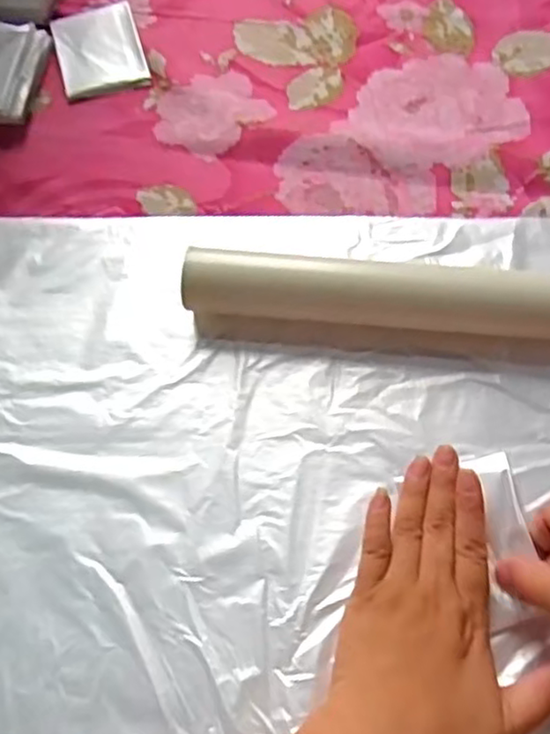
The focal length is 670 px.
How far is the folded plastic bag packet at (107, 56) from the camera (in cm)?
52.4
